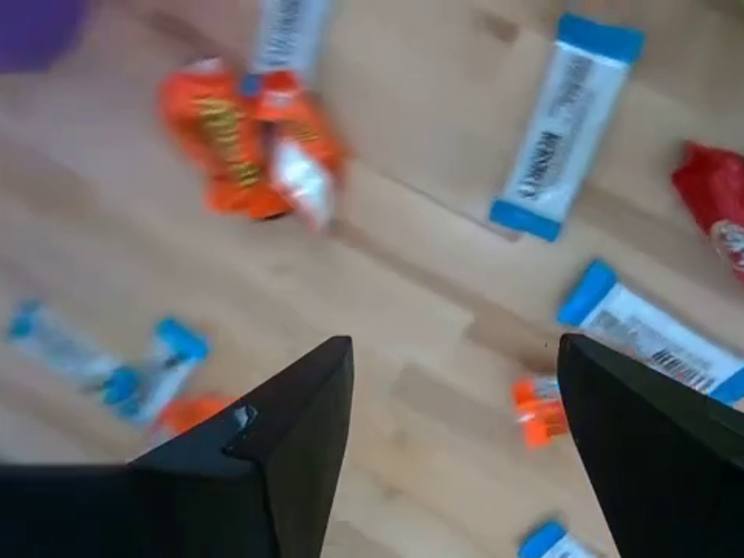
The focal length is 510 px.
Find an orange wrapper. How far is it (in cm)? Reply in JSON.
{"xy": [214, 130], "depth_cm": 24.4}
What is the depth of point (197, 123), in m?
0.243
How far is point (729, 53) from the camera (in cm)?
20.1
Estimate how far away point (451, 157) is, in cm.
24.3
